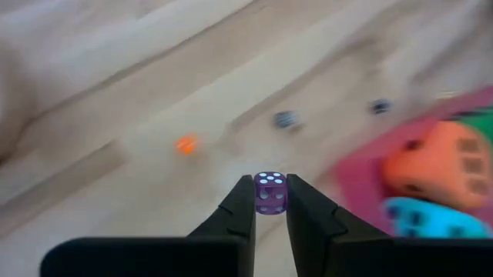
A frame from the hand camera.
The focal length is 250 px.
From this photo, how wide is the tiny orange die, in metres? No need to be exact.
About 0.02 m, judging by the image.
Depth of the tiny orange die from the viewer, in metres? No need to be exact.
Somewhere near 0.24 m.
